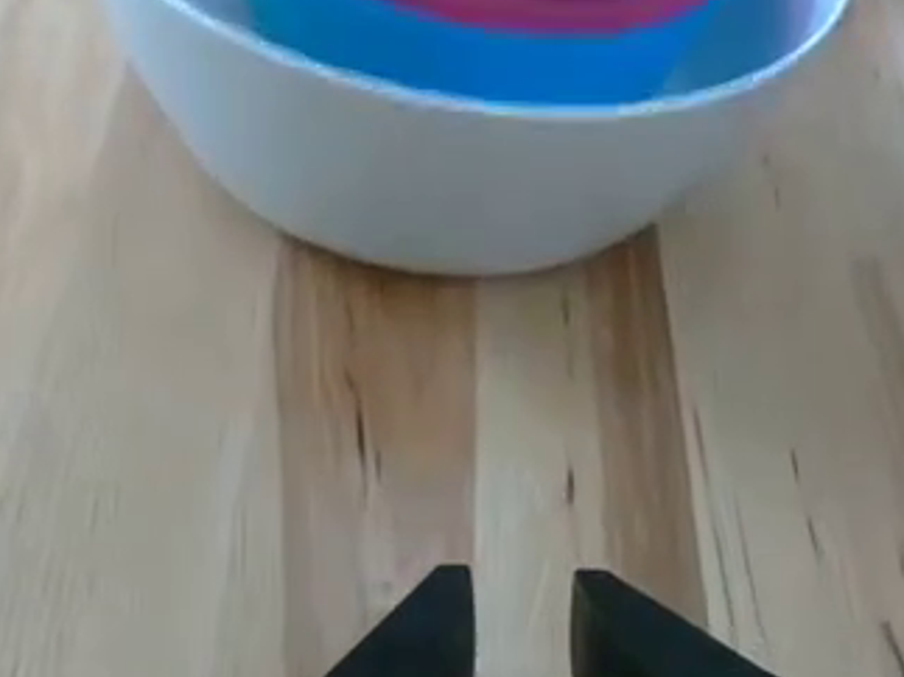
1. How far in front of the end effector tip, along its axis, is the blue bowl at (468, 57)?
about 8.1 cm
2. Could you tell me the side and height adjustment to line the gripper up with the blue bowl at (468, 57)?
0.7 cm to the left / 6.9 cm up
